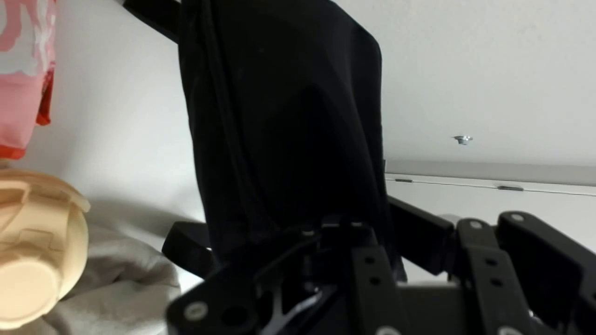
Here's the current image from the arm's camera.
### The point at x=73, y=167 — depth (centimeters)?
Depth: 41.2 cm.

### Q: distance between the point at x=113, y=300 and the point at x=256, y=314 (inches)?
I get 12.0 in.

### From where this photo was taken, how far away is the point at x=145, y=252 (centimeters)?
Roughly 39.6 cm.

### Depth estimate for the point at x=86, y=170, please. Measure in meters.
The camera is 0.422 m from the point at x=86, y=170.

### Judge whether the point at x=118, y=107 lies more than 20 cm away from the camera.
Yes.

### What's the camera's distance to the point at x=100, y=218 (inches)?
17.3 in.

